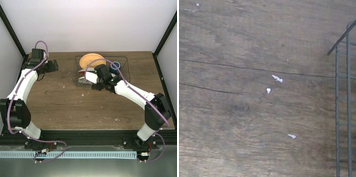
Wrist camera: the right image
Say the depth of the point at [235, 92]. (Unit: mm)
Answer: roughly 312 mm
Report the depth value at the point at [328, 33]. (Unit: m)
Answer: roughly 0.375 m
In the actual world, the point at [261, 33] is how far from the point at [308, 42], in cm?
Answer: roughly 6.5 cm
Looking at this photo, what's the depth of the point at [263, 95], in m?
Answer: roughly 0.323 m
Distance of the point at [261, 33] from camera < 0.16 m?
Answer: nope
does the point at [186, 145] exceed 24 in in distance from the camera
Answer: nope
